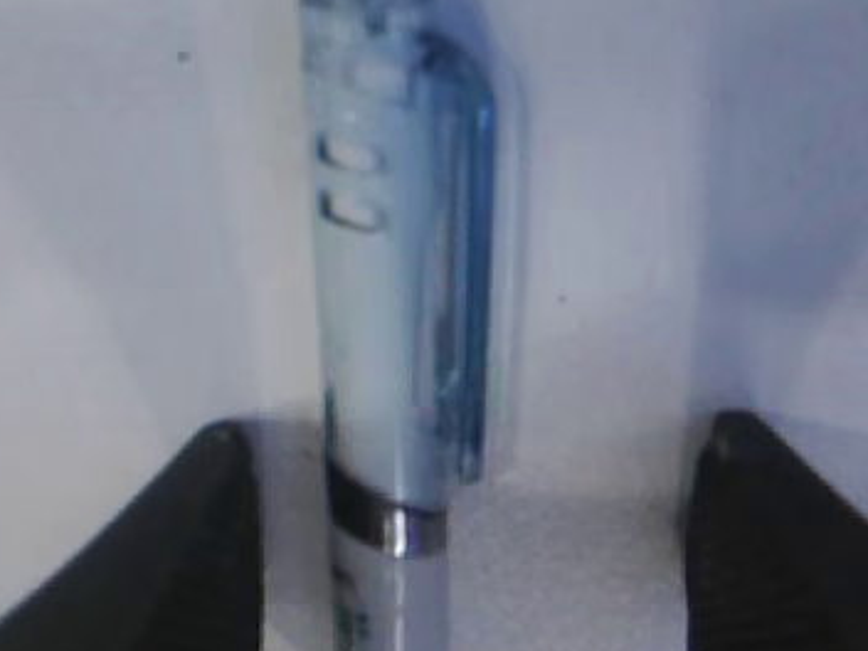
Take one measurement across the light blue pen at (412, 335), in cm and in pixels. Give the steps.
True size ≈ 1.5 cm
Edges: (320, 340), (485, 332)
Size in pixels = √((485 − 320)² + (340 − 332)²) = 165 px
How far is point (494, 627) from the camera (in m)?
0.126
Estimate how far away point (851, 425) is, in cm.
11.6
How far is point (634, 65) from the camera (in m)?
0.103
